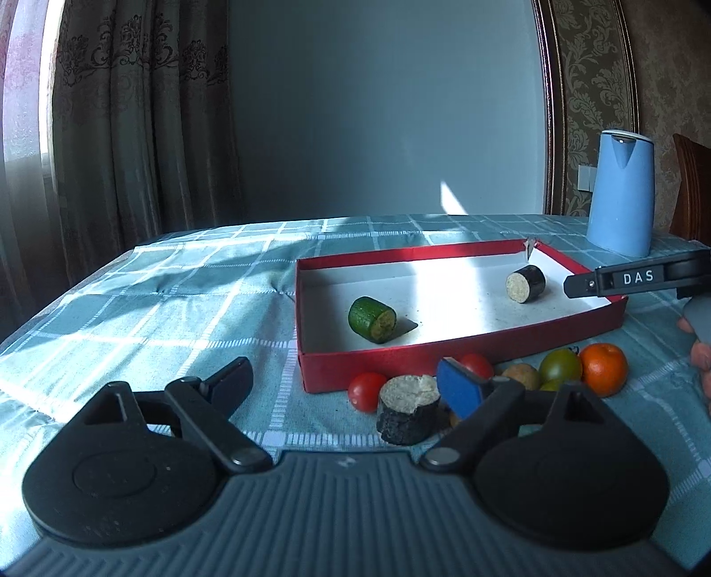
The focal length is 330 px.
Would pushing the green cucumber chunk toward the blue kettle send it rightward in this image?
Yes
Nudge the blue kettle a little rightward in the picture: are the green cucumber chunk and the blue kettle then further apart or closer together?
Further apart
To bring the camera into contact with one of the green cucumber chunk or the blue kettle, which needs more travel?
The blue kettle
